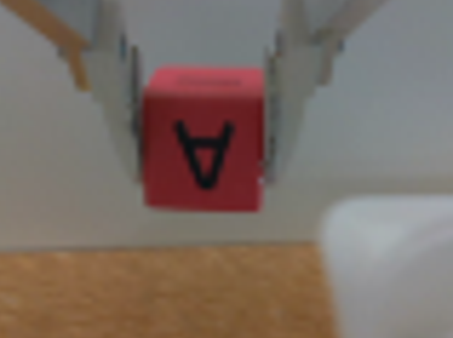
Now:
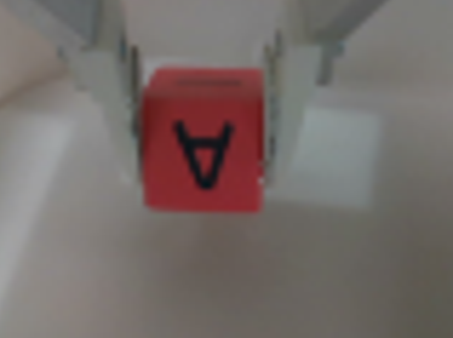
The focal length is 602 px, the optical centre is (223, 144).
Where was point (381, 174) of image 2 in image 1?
out of view
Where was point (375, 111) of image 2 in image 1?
out of view
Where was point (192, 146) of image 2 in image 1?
moved
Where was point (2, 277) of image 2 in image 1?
out of view
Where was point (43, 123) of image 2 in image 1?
out of view
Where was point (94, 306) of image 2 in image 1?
out of view
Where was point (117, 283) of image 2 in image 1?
out of view
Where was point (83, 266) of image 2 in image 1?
out of view
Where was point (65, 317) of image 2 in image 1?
out of view
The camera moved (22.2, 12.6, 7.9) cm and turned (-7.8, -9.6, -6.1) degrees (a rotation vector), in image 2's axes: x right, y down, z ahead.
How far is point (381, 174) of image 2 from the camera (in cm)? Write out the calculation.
Match in image 1: out of view, so can't triangulate
Depth by eye ~ 22.2 cm
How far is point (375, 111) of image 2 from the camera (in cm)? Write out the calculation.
Match in image 1: out of view, so can't triangulate
Depth by eye ~ 24.5 cm
